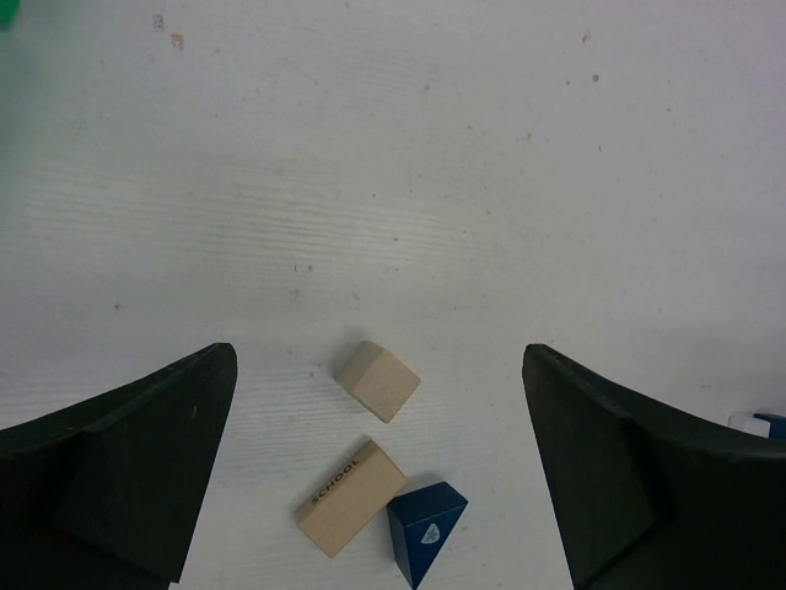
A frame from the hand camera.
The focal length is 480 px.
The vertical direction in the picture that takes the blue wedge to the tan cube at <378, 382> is up.
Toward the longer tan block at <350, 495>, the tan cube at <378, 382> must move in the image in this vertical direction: down.
